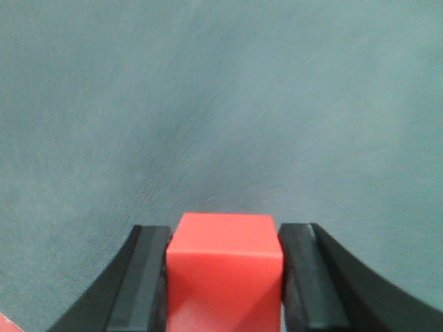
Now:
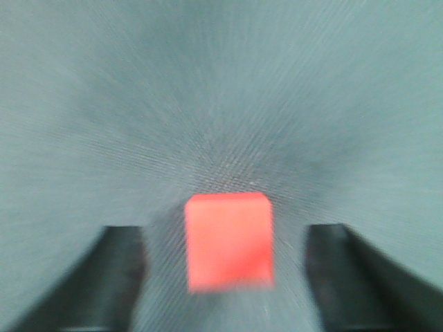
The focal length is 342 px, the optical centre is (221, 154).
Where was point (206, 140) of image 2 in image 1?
[182, 177]
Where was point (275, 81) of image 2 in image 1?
[216, 148]
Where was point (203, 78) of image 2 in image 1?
[181, 148]
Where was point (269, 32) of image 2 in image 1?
[213, 127]
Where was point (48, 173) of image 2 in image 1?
[99, 196]
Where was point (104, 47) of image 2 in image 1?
[132, 135]
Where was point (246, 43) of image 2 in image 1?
[201, 132]
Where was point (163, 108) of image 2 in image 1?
[161, 162]
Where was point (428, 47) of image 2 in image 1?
[288, 132]
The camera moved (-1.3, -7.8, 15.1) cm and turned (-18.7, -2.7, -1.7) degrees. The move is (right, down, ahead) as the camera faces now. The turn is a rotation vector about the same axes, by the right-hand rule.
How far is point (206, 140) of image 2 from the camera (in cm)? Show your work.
Same point in image 1: (182, 177)
Lens distortion: small
Corrected for the turn = (182, 177) rotated by (18.7, 2.7, 1.7) degrees = (198, 62)
Parallax in y = 62 - 140 = -78 px
Pixels from centre = 62 - 154 = -92 px
Depth = (focal length * move down - pixels from centre * move ahead) / parallax = (342 * (-7.8) - (-92) * 15.1) / (-78) = (-2667.6 - (-1389.2)) / (-78) = -1278.4 / (-78) = 16.4 cm
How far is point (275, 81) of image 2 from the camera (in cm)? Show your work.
Same point in image 1: (216, 148)
Lens distortion: small
Corrected for the turn = (216, 148) rotated by (18.7, 2.7, 1.7) degrees = (234, 32)
Parallax in y = 32 - 81 = -49 px
Pixels from centre = 32 - 154 = -122 px
Depth = (focal length * move down - pixels from centre * move ahead) / parallax = (342 * (-7.8) - (-122) * 15.1) / (-49) = (-2667.6 - (-1842.2)) / (-49) = -825.4 / (-49) = 16.8 cm
